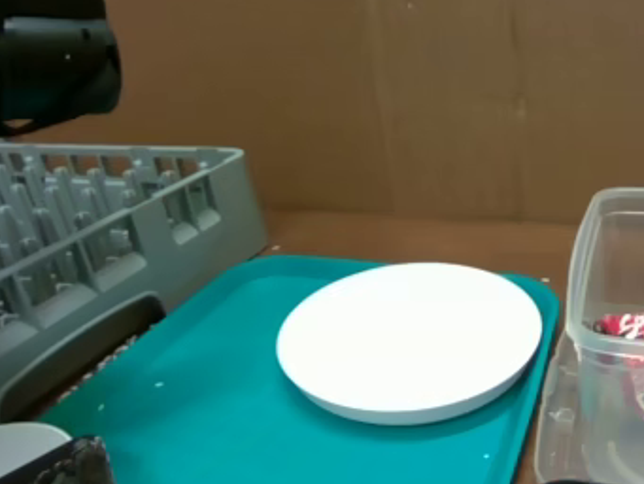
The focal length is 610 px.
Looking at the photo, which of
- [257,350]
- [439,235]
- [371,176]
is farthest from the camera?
[371,176]

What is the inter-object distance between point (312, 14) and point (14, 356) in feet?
1.362

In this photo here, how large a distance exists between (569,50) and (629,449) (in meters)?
0.382

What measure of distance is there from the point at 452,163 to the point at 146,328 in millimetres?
335

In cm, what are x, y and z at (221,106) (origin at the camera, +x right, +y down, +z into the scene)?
(-11.4, -15.9, 74.2)

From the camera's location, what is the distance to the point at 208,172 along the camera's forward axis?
0.591 metres

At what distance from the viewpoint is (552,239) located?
1.865 ft

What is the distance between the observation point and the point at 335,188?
0.716 m

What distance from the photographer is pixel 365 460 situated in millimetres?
349

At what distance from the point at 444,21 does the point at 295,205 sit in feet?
0.937

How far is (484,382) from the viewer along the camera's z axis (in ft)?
1.219

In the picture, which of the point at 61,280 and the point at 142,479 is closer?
the point at 142,479

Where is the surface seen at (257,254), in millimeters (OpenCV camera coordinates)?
(-64, 13, 651)

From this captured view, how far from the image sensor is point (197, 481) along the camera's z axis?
361 mm

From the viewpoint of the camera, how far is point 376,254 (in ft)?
1.975

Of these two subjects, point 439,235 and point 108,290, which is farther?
point 439,235

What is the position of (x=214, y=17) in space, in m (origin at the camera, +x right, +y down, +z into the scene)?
(-0.115, -0.246, 0.695)

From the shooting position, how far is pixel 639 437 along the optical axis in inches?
10.33

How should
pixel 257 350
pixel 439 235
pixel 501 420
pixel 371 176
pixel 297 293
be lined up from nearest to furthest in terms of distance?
pixel 501 420, pixel 257 350, pixel 297 293, pixel 439 235, pixel 371 176

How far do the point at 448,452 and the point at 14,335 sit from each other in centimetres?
30.3

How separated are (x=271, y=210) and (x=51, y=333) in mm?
342

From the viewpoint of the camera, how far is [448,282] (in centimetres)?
48.1

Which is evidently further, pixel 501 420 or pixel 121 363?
pixel 121 363
